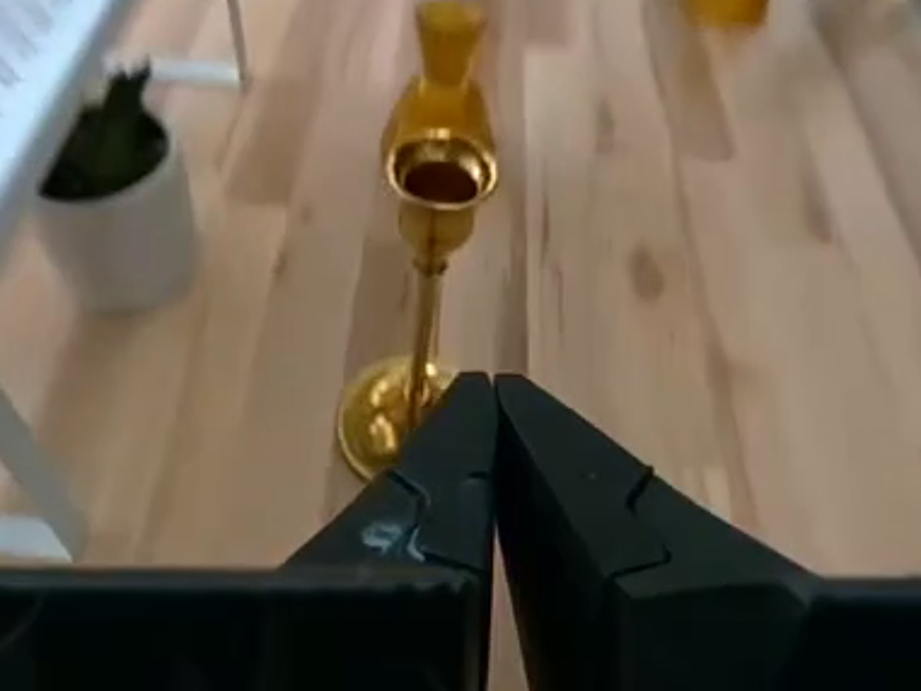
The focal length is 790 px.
Q1. Where do I need to move, side to side and up and down, to be pointing at the slim gold candlestick at (438,160) in millimetres?
A1. 7 to the left, then 9 up

Q2. If I wanted my jaws lined up with the potted plant at (117,213), how far would I slide sideways in millimetres?
A2. 148 to the left

Q3. Ignoring left-right and up-down, how far ahead of the fingers along the tool axis is the slim gold candlestick at (438,160) in millimetres? Leave out the unit.
A3. 152

